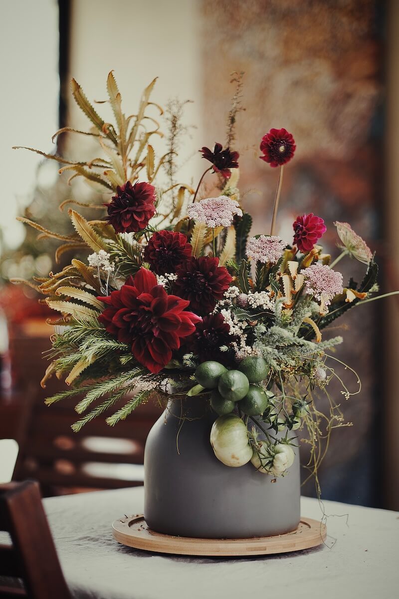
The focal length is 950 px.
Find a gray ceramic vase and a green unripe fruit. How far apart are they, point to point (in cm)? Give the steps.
Gray ceramic vase: at (210, 483), depth ≈ 114.6 cm
Green unripe fruit: at (231, 441), depth ≈ 111.2 cm
Offset across the image ≈ 6.1 cm
Depth offset = 114.6 − 111.2 = 3.4 cm
Straight-line distance = √(offset across the image² + depth offset²) = √(6.1² + 3.4²) = 7.0 cm
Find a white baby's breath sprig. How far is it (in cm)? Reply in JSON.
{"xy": [102, 265], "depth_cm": 129.2}
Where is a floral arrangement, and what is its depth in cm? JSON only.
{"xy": [197, 291], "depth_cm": 115.7}
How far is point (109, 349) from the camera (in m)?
1.170
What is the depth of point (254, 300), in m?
1.160
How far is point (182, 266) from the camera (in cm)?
117.4
